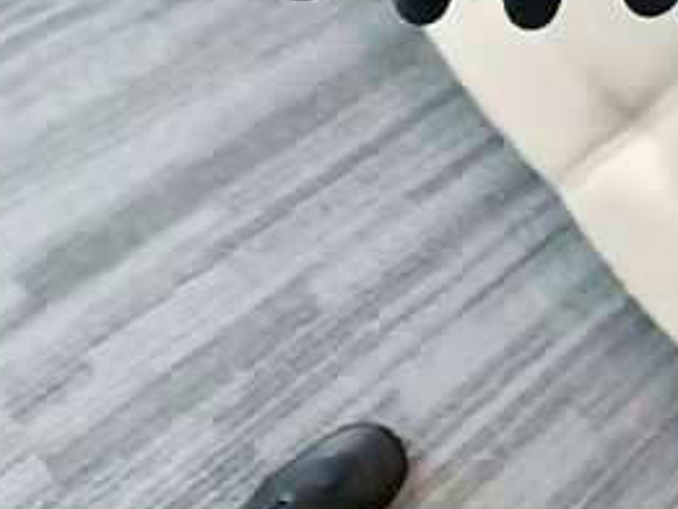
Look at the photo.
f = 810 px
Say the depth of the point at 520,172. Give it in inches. About 25.3 in from the camera.
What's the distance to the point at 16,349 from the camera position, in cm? The camera is 61.4 cm from the point at 16,349.
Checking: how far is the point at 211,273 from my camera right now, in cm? It's about 62.5 cm away.
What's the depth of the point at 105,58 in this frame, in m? It's roughly 0.664 m from the lens.
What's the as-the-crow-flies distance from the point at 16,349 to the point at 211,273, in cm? Somewhere around 13.4 cm.
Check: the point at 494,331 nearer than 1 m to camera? Yep.
